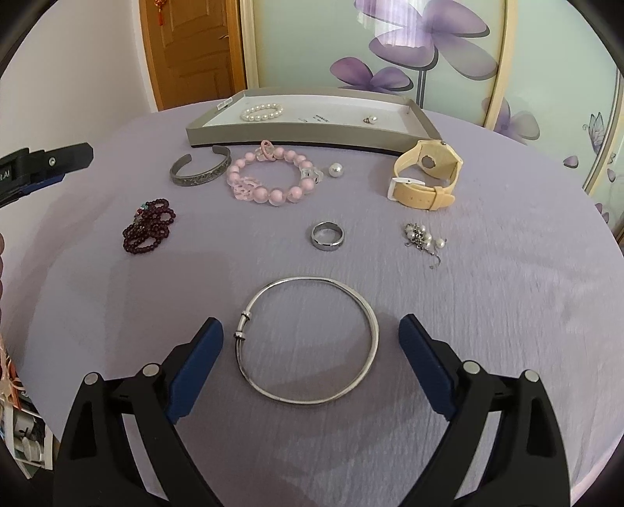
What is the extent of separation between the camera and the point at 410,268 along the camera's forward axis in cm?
14.0

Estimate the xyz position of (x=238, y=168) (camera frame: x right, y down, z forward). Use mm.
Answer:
(-66, -77, 201)

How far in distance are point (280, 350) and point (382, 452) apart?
0.072 m

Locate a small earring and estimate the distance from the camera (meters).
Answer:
(370, 120), 0.285 meters

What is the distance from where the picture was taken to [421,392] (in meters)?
0.094

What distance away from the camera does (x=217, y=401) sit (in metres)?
0.093

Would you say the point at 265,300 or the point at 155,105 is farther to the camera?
the point at 155,105

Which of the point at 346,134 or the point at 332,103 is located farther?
the point at 332,103

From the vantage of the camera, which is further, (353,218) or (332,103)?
(332,103)

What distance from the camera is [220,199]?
0.609ft

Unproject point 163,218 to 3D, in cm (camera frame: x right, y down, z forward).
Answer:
(-12.5, -2.9, 17.3)

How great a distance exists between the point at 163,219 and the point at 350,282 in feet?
0.514

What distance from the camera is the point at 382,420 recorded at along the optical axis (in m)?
0.087

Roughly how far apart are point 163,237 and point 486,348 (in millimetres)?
231

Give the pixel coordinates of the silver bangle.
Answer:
(308,339)

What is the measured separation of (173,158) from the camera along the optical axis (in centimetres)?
24.4

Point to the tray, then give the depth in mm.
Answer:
(296, 135), 230 mm

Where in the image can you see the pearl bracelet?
(262, 112)

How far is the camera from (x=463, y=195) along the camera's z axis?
0.191 metres

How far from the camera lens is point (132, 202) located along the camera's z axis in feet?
0.635

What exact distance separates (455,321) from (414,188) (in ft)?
0.330
